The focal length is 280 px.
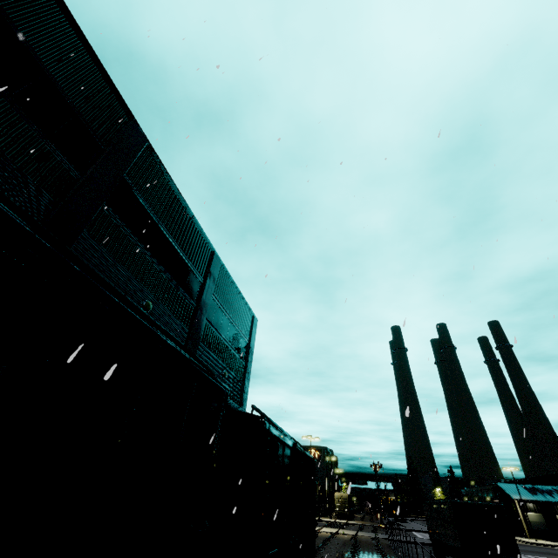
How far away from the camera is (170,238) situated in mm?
13547

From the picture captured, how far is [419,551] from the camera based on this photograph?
27.6 meters

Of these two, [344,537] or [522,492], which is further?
[522,492]

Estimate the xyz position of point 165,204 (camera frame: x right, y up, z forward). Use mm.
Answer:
(-5467, 3582, 13406)

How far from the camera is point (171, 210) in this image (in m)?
13.8

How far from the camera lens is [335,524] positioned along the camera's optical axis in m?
45.0

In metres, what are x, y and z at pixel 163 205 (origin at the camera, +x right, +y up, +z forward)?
(-5.49, 3.50, 13.27)

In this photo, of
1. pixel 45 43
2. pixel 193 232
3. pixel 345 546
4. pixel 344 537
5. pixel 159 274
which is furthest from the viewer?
pixel 344 537

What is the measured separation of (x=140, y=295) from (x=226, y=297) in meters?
8.08

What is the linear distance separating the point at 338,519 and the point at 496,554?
5226cm

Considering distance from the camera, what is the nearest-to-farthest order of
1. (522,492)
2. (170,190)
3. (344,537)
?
(170,190)
(344,537)
(522,492)

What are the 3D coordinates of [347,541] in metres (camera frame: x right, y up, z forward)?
(6.51, -25.00, 26.53)

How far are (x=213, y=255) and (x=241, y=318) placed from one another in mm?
6184

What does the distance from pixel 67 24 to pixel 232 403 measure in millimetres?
16648

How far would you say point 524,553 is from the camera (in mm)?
31656

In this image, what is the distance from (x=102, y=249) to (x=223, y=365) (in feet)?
35.0

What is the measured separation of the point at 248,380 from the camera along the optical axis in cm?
2089

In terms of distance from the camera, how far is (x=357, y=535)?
102 feet

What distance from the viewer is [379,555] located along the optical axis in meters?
20.5

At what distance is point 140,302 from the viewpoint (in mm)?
11211

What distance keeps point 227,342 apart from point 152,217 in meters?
9.50

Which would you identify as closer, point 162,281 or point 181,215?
point 162,281

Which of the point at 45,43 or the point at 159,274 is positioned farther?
the point at 159,274
